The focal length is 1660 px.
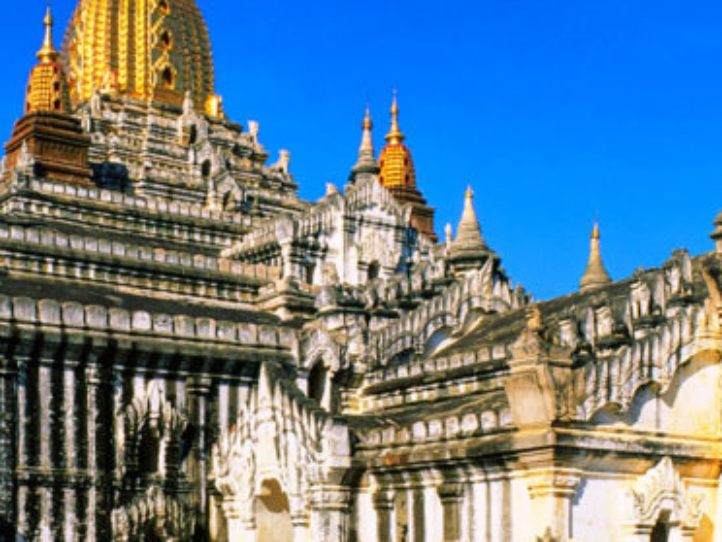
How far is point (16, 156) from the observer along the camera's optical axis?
2733 inches

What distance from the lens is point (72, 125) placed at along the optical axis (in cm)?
7004

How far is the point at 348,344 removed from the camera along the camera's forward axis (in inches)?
1888

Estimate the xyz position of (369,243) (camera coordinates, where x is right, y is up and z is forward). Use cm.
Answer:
(37, 120, 7391)

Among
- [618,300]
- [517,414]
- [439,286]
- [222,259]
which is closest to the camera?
[517,414]

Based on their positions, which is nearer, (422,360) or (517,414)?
(517,414)

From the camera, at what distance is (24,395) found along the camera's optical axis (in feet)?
147

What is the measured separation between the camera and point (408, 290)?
53430 mm

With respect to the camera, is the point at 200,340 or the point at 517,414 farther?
the point at 200,340

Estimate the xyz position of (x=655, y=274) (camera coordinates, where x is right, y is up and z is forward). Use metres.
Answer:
(7.25, -0.08, 41.97)

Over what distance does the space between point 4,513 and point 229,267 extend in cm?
1695

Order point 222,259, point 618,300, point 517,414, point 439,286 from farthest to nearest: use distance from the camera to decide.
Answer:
point 222,259 > point 439,286 > point 618,300 > point 517,414

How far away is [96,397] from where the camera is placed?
46.0 metres

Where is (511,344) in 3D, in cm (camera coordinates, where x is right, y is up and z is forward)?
(357, -175, 4025)

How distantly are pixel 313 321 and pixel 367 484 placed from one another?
9403 millimetres

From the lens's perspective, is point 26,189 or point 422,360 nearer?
point 422,360

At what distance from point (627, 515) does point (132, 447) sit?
15518mm

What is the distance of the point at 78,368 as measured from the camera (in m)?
45.8

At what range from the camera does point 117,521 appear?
45312 mm

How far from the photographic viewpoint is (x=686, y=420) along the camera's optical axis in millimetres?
38513

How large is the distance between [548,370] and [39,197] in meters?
29.6

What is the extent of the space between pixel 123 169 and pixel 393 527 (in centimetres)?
3824

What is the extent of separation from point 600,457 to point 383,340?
41.8 ft
